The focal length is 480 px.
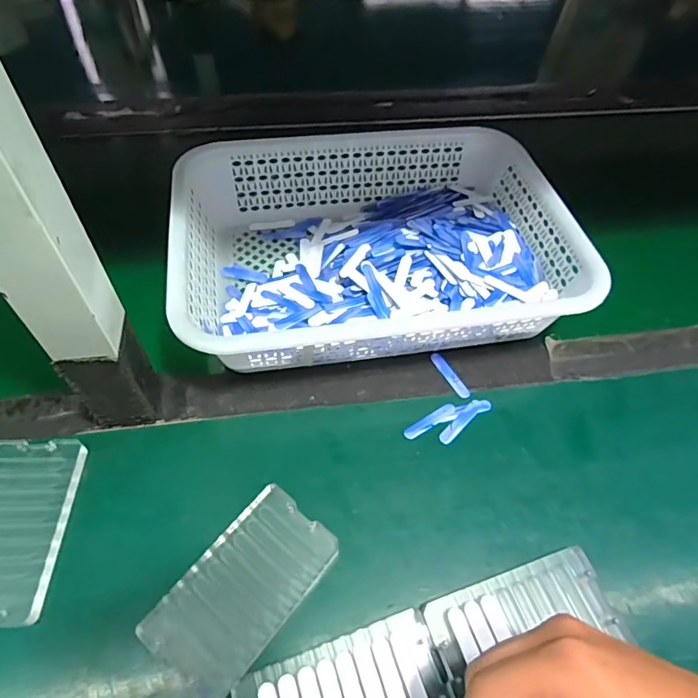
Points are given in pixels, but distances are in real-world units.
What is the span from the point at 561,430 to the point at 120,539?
35.3 centimetres

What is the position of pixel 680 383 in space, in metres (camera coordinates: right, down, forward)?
(0.299, 0.031, 0.434)

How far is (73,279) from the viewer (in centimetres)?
26.1

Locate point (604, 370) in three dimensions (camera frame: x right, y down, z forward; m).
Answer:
(0.232, 0.019, 0.439)

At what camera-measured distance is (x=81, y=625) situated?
31.2 cm

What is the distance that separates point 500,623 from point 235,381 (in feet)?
0.885

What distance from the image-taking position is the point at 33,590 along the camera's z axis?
31.4 cm

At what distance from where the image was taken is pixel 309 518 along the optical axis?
13.69 inches

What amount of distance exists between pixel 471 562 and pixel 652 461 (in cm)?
17.8

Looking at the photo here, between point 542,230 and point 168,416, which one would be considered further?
point 542,230

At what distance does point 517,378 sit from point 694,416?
0.497ft

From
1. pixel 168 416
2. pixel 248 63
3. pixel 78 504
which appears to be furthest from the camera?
pixel 248 63

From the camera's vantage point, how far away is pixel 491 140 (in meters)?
0.521

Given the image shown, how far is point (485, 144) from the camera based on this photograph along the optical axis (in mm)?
526

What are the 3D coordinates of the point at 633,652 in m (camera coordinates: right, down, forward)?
(0.129, 0.138, 0.219)

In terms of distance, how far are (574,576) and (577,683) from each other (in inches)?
5.62

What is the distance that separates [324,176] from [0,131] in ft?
1.178

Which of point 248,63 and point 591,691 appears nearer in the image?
point 591,691

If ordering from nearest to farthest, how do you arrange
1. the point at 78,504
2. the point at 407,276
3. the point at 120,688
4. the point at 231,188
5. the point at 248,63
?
the point at 120,688, the point at 78,504, the point at 407,276, the point at 231,188, the point at 248,63

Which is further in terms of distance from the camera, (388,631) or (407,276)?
(407,276)

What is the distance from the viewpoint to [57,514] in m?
0.342

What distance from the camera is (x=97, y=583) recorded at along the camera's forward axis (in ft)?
1.070

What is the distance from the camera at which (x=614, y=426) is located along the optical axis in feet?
1.334
